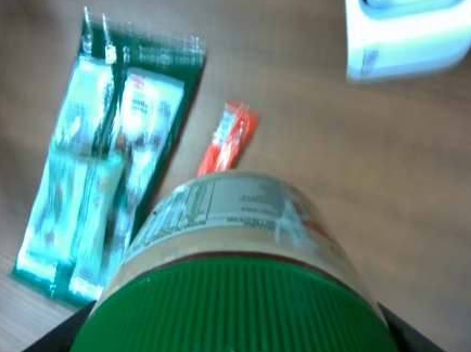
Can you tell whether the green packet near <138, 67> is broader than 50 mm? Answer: Yes.
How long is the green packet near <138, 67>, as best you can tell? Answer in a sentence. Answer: The true length of the green packet near <138, 67>, not its pixel size, is 295 mm.
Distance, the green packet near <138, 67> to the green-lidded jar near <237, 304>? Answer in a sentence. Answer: Between the green packet near <138, 67> and the green-lidded jar near <237, 304>, the distance is 339 mm.
